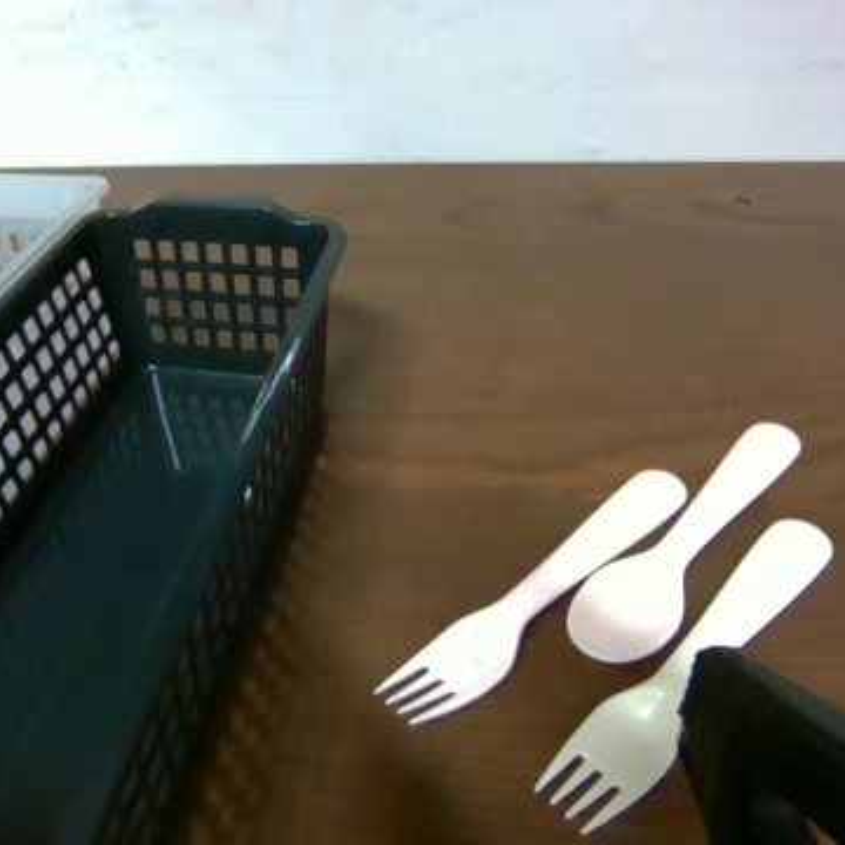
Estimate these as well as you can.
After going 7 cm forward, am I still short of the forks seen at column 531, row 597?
Yep.

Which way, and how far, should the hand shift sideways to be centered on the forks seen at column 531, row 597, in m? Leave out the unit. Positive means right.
0.075

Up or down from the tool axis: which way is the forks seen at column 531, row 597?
down

